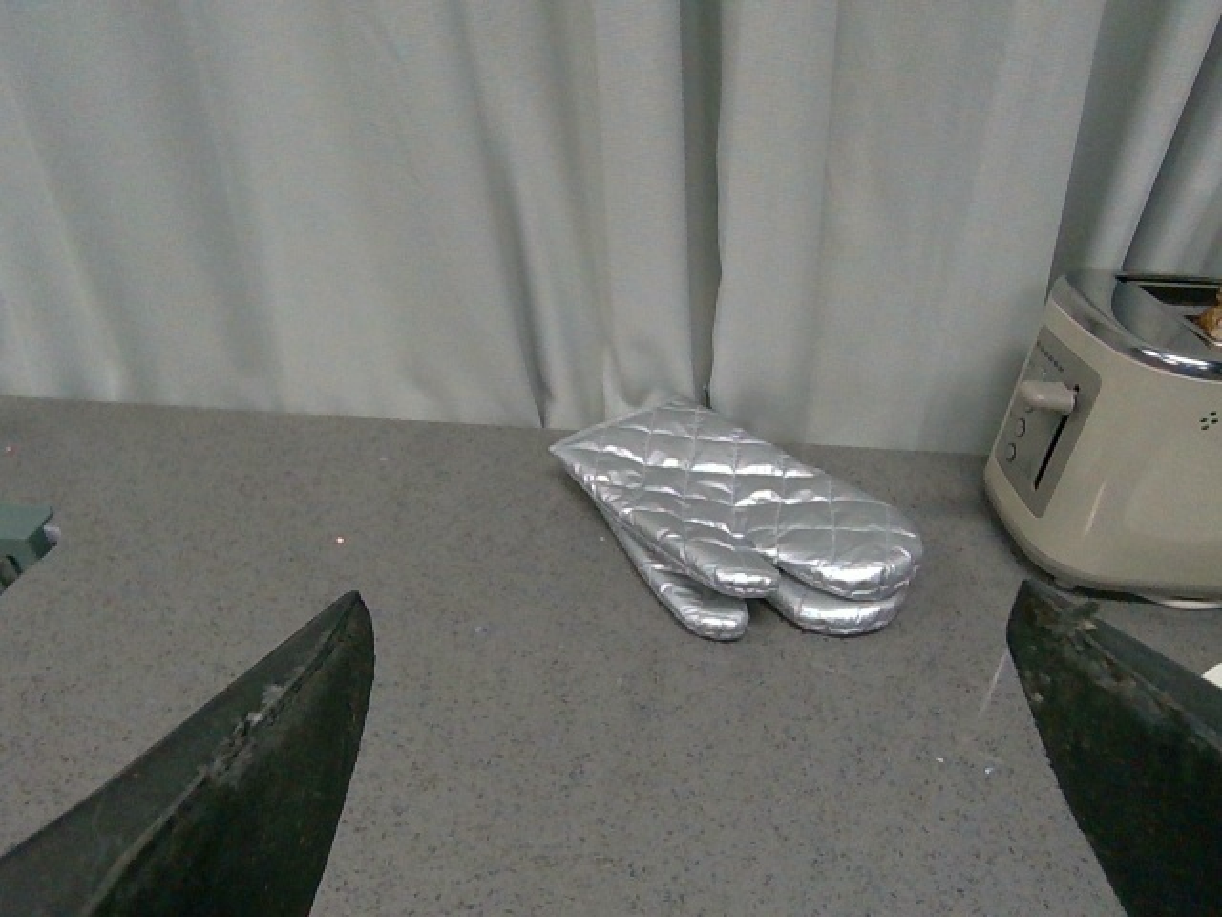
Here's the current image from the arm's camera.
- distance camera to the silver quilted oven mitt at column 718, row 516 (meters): 0.544
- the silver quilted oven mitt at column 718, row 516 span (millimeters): 276
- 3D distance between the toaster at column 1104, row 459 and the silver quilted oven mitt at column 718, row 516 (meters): 0.247
